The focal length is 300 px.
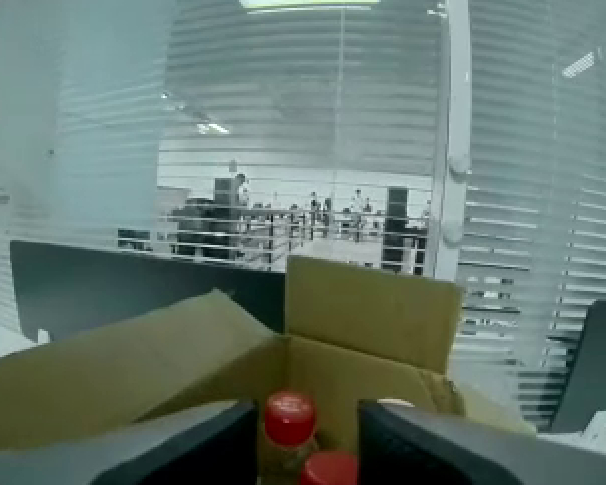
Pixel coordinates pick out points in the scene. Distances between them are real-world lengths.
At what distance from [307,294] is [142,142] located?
1.494 ft

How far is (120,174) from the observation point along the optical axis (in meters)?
0.54

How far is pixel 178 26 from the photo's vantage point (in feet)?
1.55

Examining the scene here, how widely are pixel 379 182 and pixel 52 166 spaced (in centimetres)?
70.5

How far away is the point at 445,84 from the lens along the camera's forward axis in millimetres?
384

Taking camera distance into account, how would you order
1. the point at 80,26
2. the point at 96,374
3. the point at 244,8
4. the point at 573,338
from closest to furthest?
the point at 96,374 < the point at 573,338 < the point at 244,8 < the point at 80,26

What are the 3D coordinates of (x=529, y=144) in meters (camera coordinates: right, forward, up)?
(0.330, 0.370, 0.145)

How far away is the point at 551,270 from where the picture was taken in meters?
0.38

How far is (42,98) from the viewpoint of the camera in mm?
545

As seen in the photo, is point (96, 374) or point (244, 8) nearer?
point (96, 374)

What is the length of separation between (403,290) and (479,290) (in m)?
0.23

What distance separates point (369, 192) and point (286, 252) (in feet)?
0.54

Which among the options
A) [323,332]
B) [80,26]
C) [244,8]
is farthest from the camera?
[80,26]

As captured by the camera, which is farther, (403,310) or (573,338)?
(573,338)

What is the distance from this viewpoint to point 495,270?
0.40 meters

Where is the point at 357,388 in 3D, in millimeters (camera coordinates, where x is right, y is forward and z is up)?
(57, 286, -149)

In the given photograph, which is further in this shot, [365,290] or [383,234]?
[383,234]

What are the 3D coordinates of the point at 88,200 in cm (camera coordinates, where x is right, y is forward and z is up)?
(-45.5, 55.7, 9.2)

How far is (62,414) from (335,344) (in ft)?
0.79

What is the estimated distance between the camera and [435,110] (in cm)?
41.0

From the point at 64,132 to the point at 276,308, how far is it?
0.61m

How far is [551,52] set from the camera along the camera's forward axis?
1.128ft

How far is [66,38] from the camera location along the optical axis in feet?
1.68
